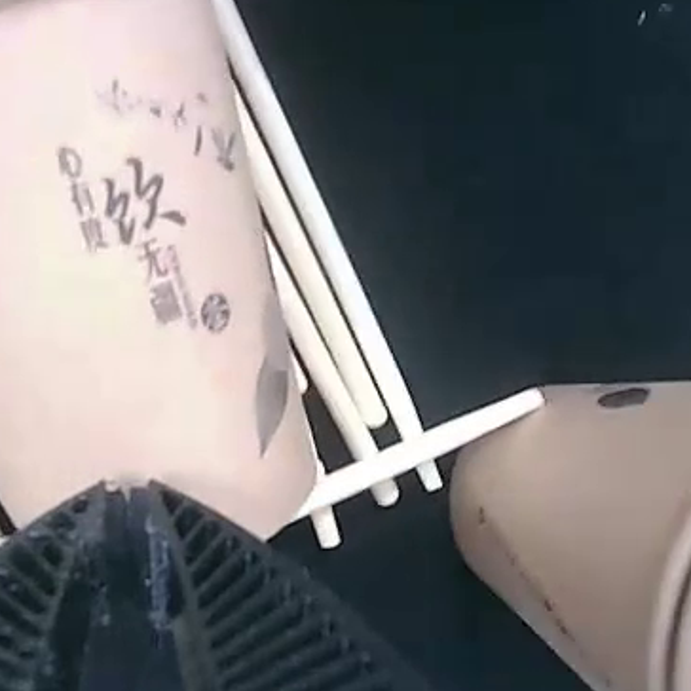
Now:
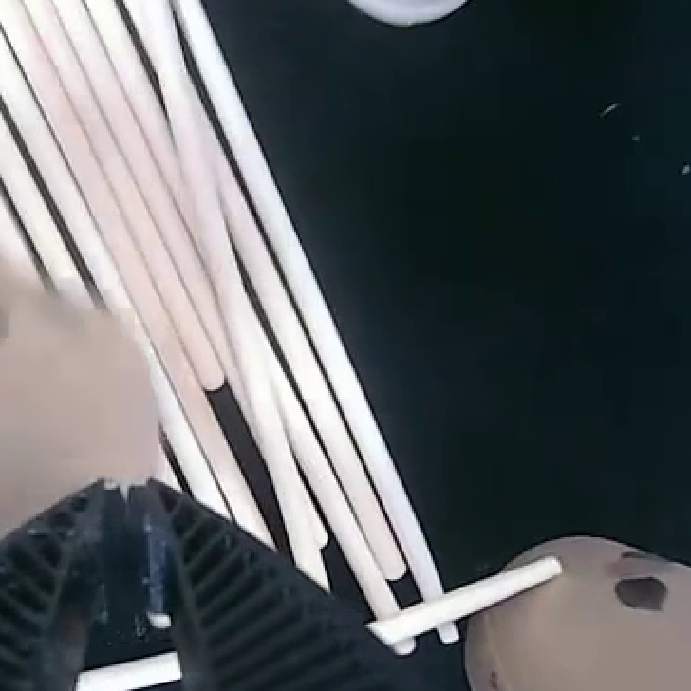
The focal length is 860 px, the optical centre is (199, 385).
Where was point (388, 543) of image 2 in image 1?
[370, 394]
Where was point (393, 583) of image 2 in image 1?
[375, 431]
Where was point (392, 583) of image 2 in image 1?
[373, 431]
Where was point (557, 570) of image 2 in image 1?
[538, 402]
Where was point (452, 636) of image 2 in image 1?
[435, 483]
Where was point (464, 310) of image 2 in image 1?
[435, 149]
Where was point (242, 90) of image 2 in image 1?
out of view
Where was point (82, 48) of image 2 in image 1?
out of view
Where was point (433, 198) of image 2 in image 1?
[401, 34]
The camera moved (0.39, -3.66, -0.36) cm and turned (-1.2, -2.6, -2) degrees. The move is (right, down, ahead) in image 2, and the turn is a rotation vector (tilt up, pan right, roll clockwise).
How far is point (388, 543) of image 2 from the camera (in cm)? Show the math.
Same point in image 1: (370, 394)
Lens distortion: small
Without the rotation = (370, 394) rotated by (1.2, 2.6, 2) degrees = (411, 383)
Parallax in y = 383 - 543 = -160 px
Pixels from centre = 383 - 385 = -2 px
Depth = (focal length * move down - pixels from centre * move ahead) / parallax = (860 * (-3.66) - (-2) * (-0.36)) / (-160) = (-3147.6 - 0.72) / (-160) = -3148.32 / (-160) = 19.7 cm
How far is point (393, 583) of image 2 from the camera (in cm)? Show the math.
Same point in image 1: (375, 431)
Lens distortion: small
Without the rotation = (375, 431) rotated by (1.2, 2.6, 2) degrees = (414, 420)
Parallax in y = 420 - 583 = -163 px
Pixels from centre = 420 - 385 = 35 px
Depth = (focal length * move down - pixels from centre * move ahead) / parallax = (860 * (-3.66) - 35 * (-0.36)) / (-163) = (-3147.6 - (-12.6)) / (-163) = -3135 / (-163) = 19.2 cm
